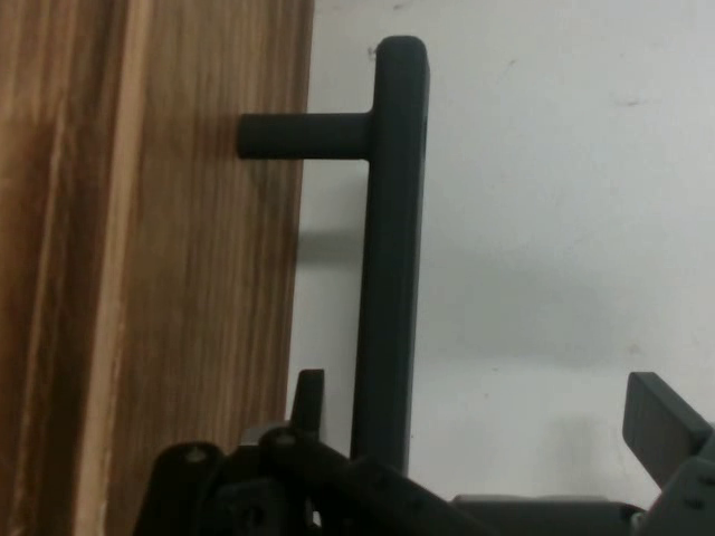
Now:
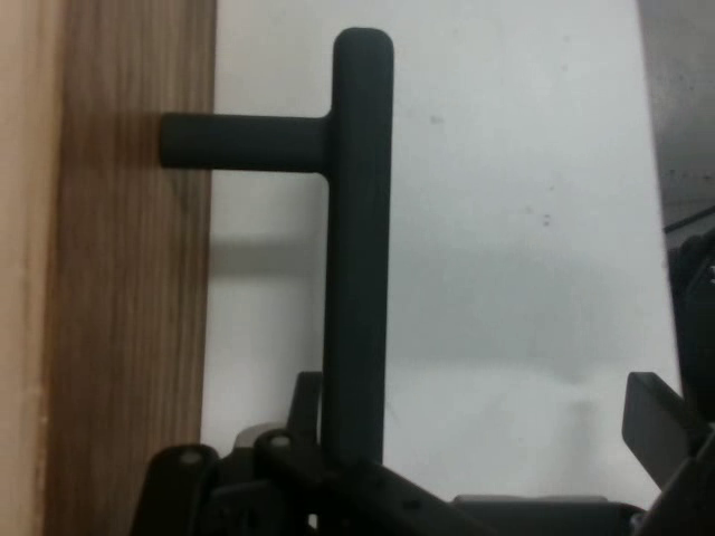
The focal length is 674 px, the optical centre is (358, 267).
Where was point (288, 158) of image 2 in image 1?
moved
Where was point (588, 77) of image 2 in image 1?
out of view
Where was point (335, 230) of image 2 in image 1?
moved
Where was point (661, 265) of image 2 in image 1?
out of view
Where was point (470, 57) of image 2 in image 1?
out of view
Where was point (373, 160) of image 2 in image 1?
moved
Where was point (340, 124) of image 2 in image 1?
moved
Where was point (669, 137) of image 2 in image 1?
out of view
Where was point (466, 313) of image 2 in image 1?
out of view
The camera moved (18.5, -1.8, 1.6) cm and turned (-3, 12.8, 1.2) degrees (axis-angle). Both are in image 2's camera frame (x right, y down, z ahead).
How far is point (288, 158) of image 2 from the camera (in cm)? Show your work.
Same point in image 1: it moved, so can't triangulate
Estimated depth ≈ 14.1 cm
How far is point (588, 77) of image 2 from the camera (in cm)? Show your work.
Same point in image 1: out of view, so can't triangulate
Estimated depth ≈ 23.5 cm
